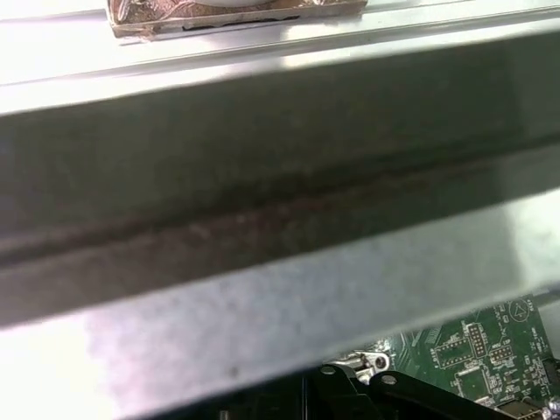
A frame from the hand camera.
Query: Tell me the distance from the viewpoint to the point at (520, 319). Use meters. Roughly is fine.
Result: around 0.19 meters
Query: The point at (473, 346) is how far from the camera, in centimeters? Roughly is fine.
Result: around 18 centimeters
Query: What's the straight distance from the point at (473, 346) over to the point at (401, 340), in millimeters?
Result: around 41 millimeters
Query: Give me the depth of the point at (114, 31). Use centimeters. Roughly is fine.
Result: around 20 centimeters
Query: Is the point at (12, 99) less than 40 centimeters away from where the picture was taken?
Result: yes
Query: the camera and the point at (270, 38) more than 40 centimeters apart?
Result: no
